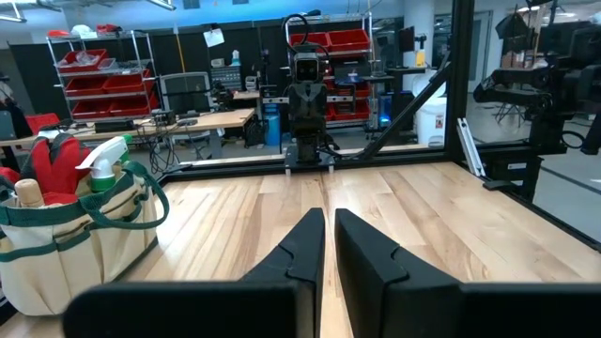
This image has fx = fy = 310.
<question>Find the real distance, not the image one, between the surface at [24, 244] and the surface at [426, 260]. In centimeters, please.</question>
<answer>45.4</answer>
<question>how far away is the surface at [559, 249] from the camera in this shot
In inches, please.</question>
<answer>15.7</answer>
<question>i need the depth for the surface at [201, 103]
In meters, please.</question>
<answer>3.189</answer>
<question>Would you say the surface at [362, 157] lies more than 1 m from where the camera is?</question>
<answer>no</answer>
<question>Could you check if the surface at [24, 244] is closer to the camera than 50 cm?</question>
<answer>yes</answer>
